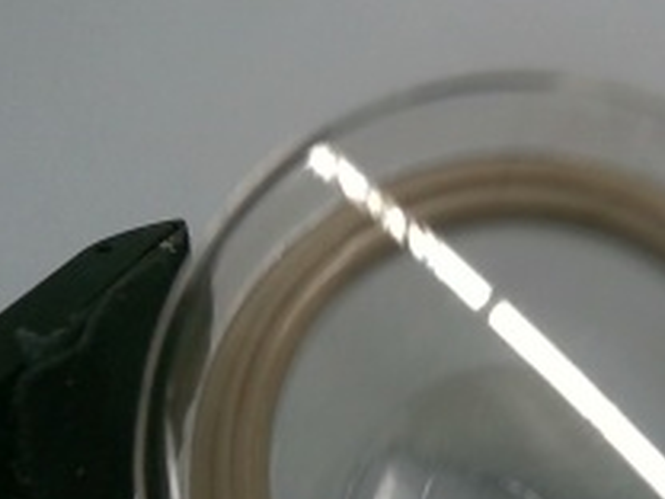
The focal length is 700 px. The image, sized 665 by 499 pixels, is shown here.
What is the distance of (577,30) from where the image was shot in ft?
0.755

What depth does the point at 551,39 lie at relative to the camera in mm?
230

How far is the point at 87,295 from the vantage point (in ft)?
0.248

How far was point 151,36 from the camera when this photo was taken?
26.0 cm

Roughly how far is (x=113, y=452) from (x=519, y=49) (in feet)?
0.646

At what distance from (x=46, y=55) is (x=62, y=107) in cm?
2.7

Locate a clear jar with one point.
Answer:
[535, 353]

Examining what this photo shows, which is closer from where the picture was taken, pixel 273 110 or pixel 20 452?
pixel 20 452

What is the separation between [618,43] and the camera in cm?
22.4

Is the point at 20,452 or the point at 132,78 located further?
the point at 132,78

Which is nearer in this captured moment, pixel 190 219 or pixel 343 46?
pixel 190 219

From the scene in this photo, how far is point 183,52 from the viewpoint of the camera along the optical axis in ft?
0.831

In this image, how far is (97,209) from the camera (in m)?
0.224

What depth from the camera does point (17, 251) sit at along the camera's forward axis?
220 millimetres

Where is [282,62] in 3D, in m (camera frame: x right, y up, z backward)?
(-0.016, 0.065, -0.244)

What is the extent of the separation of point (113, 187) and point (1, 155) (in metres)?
0.042

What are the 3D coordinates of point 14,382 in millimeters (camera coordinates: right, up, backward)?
(-27, -11, -66)

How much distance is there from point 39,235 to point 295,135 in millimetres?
80
